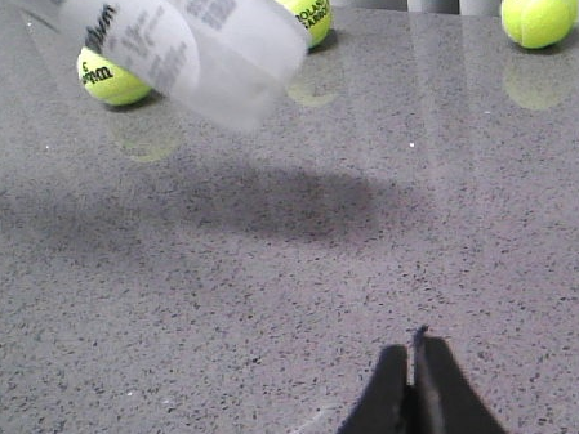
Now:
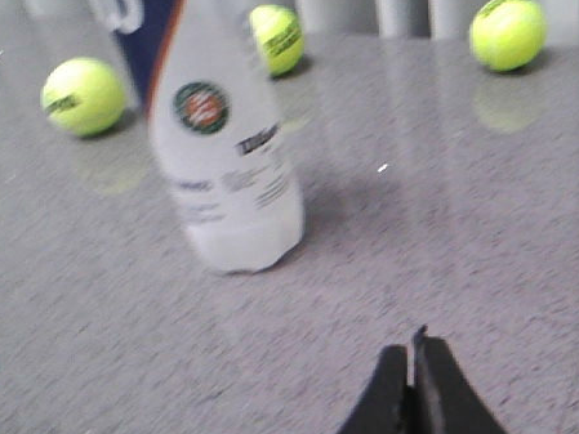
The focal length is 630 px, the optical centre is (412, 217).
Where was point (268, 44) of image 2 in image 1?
[299, 17]
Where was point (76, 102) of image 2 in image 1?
[109, 73]
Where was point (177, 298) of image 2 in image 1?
[212, 267]
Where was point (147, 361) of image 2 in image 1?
[185, 328]
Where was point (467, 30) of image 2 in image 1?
[496, 7]
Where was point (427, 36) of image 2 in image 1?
[456, 13]
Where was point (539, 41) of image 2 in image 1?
[570, 20]
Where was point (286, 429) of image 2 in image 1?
[322, 397]
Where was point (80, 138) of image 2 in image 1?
[114, 108]
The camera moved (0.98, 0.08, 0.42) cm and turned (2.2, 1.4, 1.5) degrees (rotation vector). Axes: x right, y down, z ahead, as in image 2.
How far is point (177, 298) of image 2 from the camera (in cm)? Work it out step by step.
Match in image 1: (212, 267)
Lens distortion: small
Without the rotation = (212, 267) rotated by (-2.2, -1.4, -1.5) degrees = (196, 297)
Disparity in x = 196 − 177 = 19 px
Pixels from centre = 196 − 412 = -216 px
Depth = (focal length × move right − pixels from centre × move ahead) ÷ disparity = (630 × 0.98 − (-216) × 0.42) ÷ 19 = (617.4 − (-90.72)) ÷ 19 = 708.12 ÷ 19 = 37.3 cm
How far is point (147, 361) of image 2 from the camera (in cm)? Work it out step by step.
Match in image 1: (185, 328)
Lens distortion: small
Without the rotation = (185, 328) rotated by (-2.2, -1.4, -1.5) degrees = (169, 360)
Disparity in x = 169 − 147 = 22 px
Pixels from centre = 169 − 412 = -243 px
Depth = (focal length × move right − pixels from centre × move ahead) ÷ disparity = (630 × 0.98 − (-243) × 0.42) ÷ 22 = (617.4 − (-102.06)) ÷ 22 = 719.46 ÷ 22 = 32.7 cm
